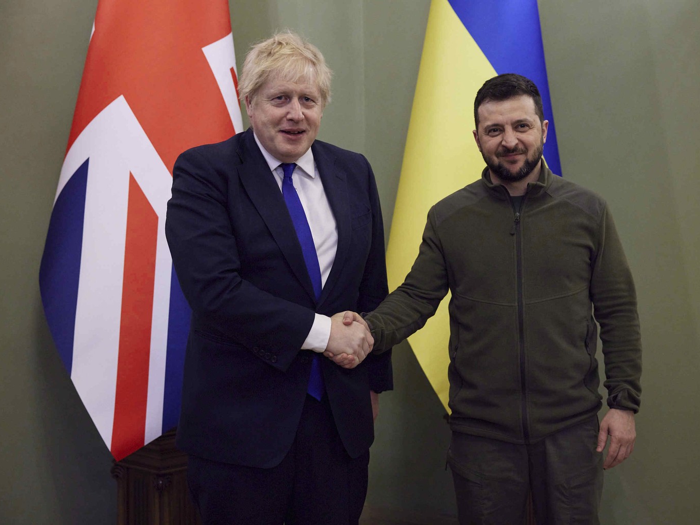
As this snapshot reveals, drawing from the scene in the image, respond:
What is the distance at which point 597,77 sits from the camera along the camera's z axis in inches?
83.8

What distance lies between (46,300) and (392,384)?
92 cm

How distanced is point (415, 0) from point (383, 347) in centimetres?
161

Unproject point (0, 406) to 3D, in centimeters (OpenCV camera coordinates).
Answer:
(-98, 40, 177)

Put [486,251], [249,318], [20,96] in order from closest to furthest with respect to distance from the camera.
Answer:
[249,318], [486,251], [20,96]

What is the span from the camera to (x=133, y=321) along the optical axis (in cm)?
164

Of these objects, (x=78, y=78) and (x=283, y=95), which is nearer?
(x=283, y=95)

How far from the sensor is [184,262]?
1289mm

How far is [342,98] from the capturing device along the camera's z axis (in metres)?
2.58

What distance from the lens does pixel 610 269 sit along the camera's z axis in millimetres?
1476

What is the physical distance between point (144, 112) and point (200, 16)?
1.17 feet

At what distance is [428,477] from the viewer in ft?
8.11

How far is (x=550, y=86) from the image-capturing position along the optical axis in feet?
7.22

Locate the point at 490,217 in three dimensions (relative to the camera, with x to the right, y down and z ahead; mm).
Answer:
(345, -110, 1514)

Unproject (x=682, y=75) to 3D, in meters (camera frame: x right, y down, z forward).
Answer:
(1.09, -0.61, 2.00)

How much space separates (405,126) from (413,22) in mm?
412

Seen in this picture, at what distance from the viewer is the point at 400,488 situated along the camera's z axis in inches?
100

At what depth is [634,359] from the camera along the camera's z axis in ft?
4.84

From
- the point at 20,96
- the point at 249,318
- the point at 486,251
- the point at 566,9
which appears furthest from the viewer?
the point at 566,9

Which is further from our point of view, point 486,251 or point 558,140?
point 558,140

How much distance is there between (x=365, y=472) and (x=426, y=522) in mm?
1192

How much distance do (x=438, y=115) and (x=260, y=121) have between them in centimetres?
82
